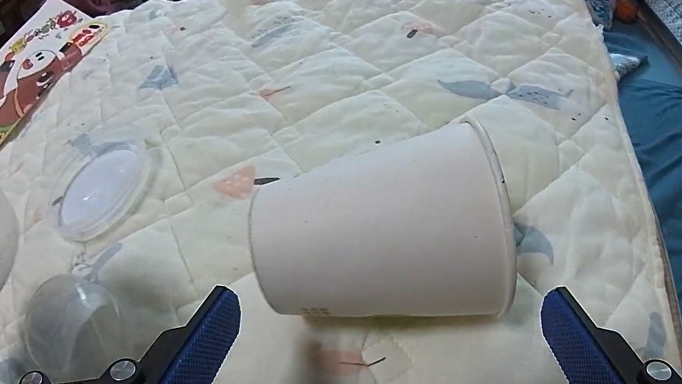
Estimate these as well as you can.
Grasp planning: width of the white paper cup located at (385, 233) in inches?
From the image, the width of the white paper cup located at (385, 233) is estimated at 2.3in.

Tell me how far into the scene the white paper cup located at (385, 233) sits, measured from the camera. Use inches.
In camera coordinates, the white paper cup located at (385, 233) has a depth of 4.5in.

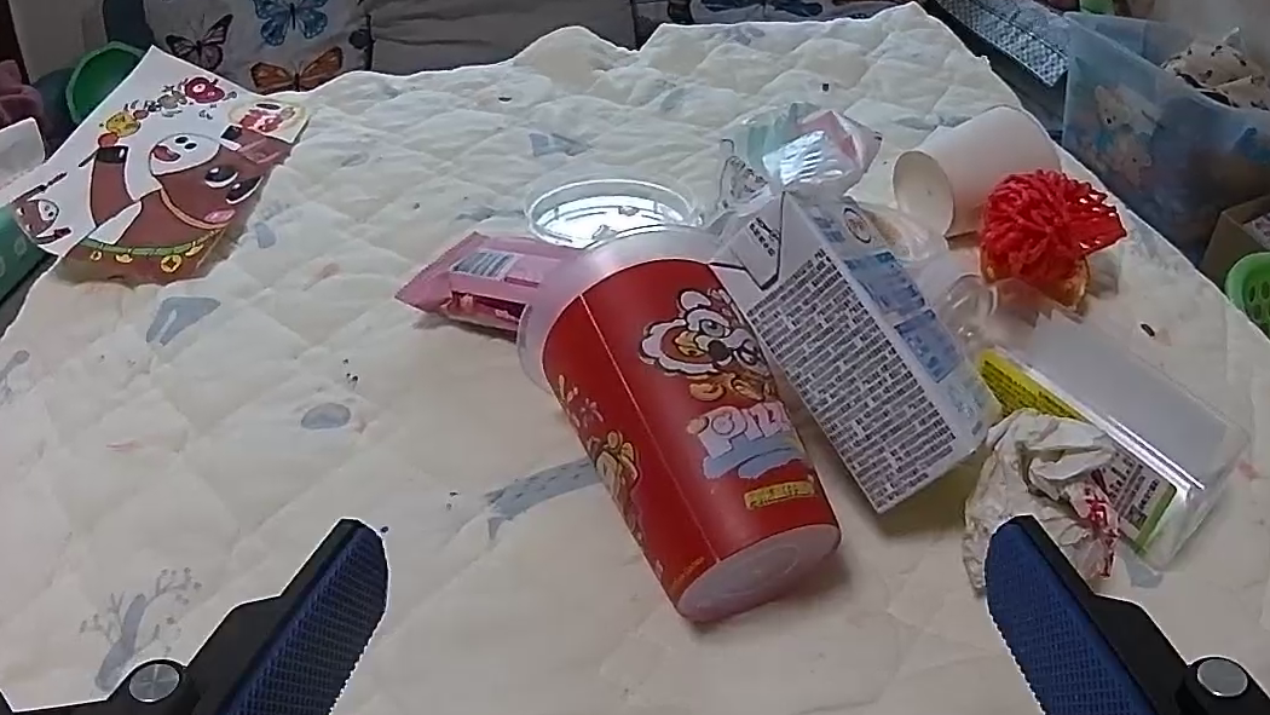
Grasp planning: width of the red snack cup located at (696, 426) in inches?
From the image, the width of the red snack cup located at (696, 426) is estimated at 2.6in.

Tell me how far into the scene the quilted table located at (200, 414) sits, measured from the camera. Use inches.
In camera coordinates, the quilted table located at (200, 414) has a depth of 12.1in.

